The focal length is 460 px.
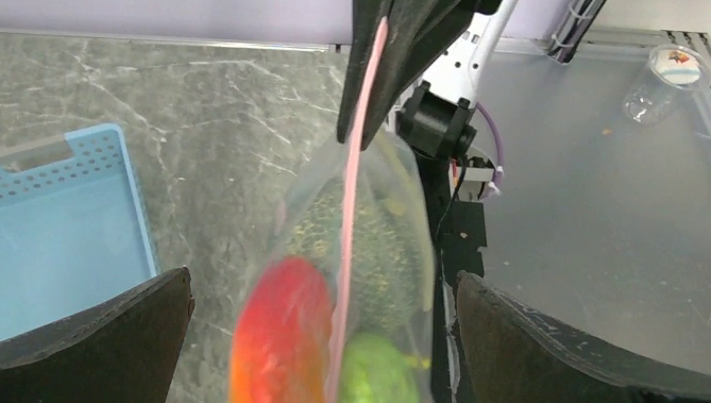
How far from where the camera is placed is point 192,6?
75.4cm

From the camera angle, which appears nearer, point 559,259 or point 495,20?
point 495,20

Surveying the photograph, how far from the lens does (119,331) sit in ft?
0.323

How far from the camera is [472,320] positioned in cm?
12.9

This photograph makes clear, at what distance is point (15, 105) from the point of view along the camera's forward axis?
65.9 cm

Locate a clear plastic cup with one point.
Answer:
(661, 79)

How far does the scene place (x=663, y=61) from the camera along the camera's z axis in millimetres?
779

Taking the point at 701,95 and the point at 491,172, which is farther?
the point at 701,95

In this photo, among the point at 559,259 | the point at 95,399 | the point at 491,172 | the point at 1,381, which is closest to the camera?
the point at 1,381

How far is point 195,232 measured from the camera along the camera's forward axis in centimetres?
57.3

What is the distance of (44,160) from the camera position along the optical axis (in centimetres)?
54.3

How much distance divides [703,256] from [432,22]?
0.642m

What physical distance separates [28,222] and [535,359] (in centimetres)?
65.1

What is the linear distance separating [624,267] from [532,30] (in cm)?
43.1

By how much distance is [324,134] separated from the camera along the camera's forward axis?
0.673m

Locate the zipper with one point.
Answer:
[349,234]

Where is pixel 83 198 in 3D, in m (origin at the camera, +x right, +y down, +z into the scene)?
(-0.356, -0.004, 0.585)

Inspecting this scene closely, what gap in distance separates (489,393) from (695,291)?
24.35 inches

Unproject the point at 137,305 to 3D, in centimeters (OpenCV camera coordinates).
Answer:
(-5.3, 2.5, 10.8)
